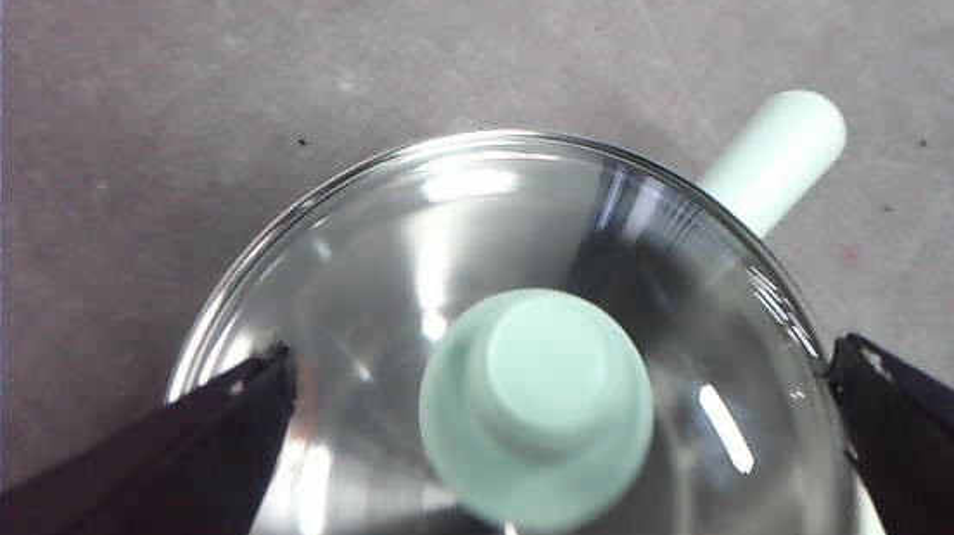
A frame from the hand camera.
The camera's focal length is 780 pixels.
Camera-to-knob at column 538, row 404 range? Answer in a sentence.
The range from the camera to the knob at column 538, row 404 is 14.7cm.
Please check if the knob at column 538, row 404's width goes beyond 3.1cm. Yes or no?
yes
